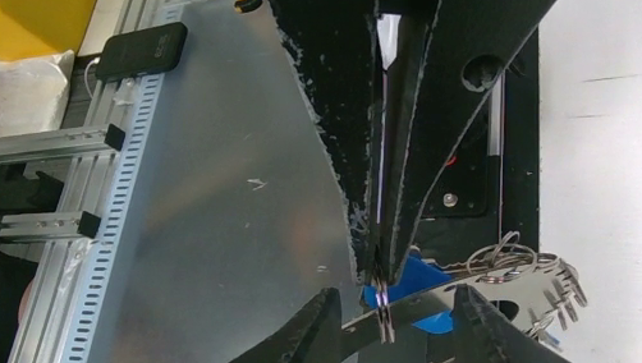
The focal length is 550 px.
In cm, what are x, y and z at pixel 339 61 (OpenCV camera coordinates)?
(0.4, -2.2, 10.4)

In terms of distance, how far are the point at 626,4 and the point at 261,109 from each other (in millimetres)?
424

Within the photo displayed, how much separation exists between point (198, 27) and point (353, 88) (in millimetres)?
757

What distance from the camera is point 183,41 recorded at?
815mm

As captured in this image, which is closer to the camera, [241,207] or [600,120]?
[600,120]

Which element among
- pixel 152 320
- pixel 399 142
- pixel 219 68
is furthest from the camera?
pixel 219 68

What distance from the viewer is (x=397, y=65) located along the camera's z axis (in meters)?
0.113

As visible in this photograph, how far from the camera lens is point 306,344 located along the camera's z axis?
0.100 m

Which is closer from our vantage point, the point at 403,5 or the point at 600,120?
the point at 403,5

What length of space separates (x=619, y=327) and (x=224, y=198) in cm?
44.6

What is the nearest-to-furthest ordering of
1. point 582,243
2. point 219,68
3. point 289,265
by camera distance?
point 582,243
point 289,265
point 219,68

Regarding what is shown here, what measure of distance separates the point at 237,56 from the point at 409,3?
0.686 m

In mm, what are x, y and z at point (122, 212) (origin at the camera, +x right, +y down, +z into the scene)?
(-246, 41, 734)

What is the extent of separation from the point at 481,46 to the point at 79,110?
2384mm

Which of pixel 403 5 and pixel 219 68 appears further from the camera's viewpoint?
pixel 219 68

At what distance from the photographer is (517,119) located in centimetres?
54.4

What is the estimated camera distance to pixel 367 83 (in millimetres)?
108

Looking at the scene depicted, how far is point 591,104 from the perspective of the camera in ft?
1.685

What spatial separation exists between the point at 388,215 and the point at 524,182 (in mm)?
413

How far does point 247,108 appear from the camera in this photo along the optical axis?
71.2 cm

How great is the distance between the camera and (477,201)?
20.37 inches

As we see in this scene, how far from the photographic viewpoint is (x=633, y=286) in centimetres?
42.6

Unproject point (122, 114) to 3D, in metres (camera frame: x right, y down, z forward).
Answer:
(-0.268, -0.090, 0.814)
